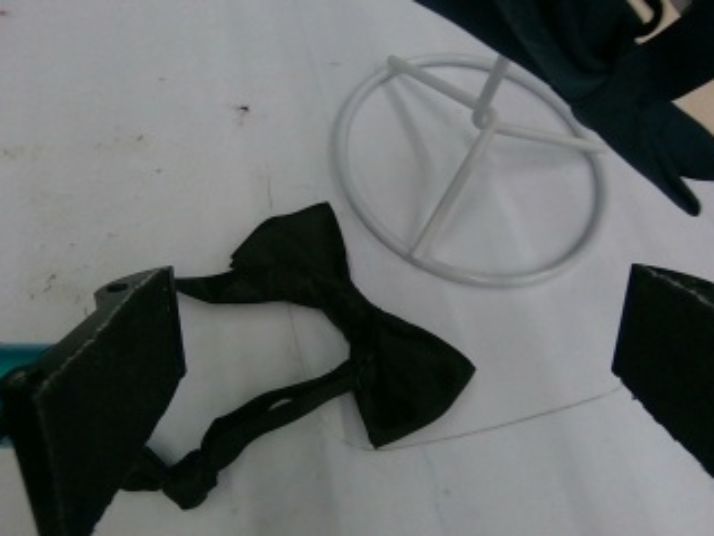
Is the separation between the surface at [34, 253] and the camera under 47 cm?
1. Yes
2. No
1. Yes
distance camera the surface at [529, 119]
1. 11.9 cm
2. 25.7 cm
2. 25.7 cm
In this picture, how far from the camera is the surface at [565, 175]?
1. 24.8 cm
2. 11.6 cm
1. 24.8 cm
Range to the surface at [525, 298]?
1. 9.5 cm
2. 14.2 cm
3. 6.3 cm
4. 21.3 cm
4. 21.3 cm
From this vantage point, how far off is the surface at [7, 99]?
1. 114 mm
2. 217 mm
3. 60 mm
2. 217 mm
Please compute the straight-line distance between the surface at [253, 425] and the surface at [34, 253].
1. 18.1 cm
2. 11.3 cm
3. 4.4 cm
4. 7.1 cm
2. 11.3 cm
